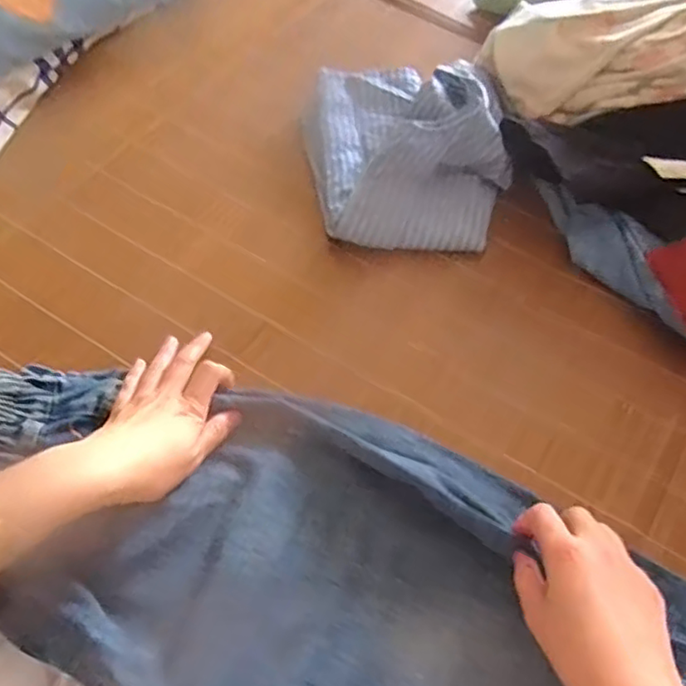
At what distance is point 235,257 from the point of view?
0.598 m

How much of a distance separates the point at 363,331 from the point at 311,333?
4.6cm

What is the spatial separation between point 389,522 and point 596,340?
0.816 ft

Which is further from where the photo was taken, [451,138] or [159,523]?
[451,138]

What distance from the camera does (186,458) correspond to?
438 millimetres

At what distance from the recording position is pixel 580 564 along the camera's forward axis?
1.210ft

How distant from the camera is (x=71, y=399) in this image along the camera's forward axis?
471 millimetres

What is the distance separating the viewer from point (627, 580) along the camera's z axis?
36.6 centimetres

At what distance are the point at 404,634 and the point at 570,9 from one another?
602 mm

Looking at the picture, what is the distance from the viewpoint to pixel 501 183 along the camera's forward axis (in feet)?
2.068

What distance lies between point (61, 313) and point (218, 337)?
14.3cm

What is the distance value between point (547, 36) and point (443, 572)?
0.516m

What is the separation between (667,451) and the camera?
503mm

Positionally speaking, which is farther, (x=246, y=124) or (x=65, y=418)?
(x=246, y=124)

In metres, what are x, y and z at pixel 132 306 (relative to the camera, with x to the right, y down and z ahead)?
(-0.186, -0.032, 0.567)

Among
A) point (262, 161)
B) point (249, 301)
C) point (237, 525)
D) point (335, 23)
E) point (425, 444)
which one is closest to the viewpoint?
point (237, 525)

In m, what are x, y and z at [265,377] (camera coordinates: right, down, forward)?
(-0.064, 0.028, 0.530)

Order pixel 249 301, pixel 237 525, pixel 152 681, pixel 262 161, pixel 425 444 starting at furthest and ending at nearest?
pixel 262 161 > pixel 249 301 > pixel 425 444 > pixel 237 525 > pixel 152 681

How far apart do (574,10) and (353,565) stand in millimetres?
574

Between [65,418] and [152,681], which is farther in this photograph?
[65,418]

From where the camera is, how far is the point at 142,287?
573mm

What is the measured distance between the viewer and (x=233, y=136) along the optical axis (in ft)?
2.200

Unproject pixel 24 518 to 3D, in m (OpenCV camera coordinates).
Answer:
(-0.174, 0.096, 0.352)
